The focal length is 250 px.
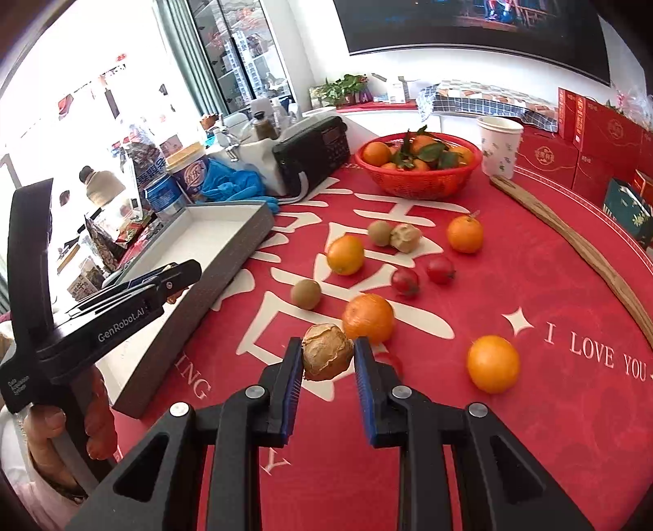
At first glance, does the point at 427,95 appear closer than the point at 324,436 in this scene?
No

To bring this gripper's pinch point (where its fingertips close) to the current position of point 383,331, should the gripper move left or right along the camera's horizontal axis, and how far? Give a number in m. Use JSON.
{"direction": "right", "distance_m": 0.035}

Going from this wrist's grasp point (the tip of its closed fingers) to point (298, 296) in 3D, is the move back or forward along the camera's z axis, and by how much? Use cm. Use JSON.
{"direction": "forward", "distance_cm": 7.5}

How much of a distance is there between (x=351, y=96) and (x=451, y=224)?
1.893 meters

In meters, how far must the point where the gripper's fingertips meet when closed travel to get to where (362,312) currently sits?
0.043

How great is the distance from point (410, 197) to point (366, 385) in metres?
0.260

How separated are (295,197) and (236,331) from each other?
8.68 inches

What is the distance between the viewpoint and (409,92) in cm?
134.0

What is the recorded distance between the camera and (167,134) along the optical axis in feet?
7.832

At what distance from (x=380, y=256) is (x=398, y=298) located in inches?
2.13

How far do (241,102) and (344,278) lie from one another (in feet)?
8.649

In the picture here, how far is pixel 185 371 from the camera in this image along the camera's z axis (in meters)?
0.201

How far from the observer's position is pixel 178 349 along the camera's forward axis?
217 mm

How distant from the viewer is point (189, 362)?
0.207 meters

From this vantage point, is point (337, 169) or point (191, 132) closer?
point (337, 169)

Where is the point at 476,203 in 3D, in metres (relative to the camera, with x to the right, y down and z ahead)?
(0.182, -0.093, 0.262)

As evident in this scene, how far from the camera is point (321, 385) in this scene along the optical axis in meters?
0.167

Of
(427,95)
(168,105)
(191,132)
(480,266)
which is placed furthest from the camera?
(168,105)

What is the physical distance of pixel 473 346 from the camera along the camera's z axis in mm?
137

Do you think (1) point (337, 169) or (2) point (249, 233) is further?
(1) point (337, 169)

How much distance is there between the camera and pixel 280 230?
0.317 meters

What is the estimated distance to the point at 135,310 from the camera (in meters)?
0.105

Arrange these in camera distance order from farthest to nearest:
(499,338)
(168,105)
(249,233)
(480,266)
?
(168,105), (249,233), (480,266), (499,338)

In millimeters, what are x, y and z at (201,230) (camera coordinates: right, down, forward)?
(-209, -79, 372)

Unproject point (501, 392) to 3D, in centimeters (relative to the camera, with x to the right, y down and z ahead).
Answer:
(11.5, 7.5, 12.6)

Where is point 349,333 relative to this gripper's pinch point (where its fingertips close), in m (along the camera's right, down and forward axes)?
(0.013, 0.000, 0.037)

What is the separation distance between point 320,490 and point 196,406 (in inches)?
4.91
